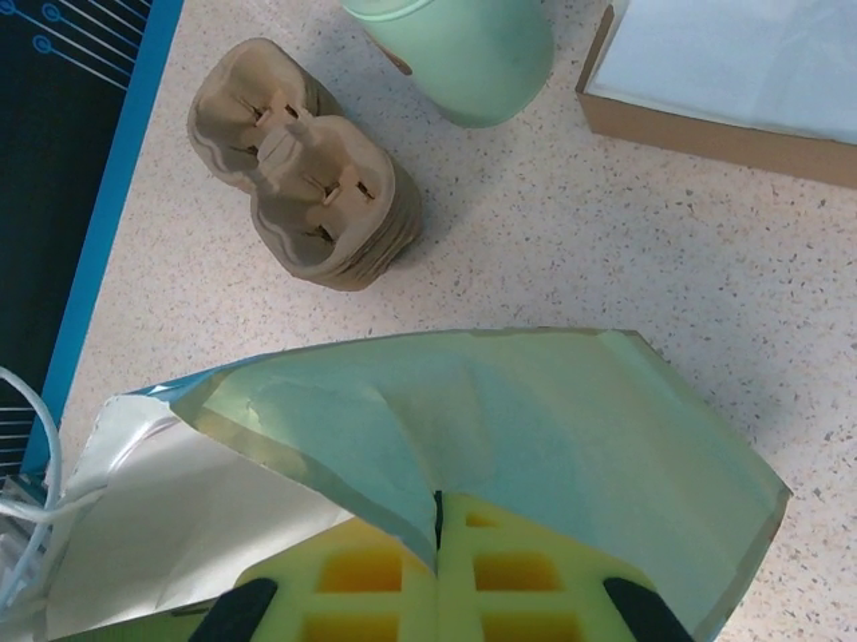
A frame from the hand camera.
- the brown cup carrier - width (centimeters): 10
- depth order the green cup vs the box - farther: green cup
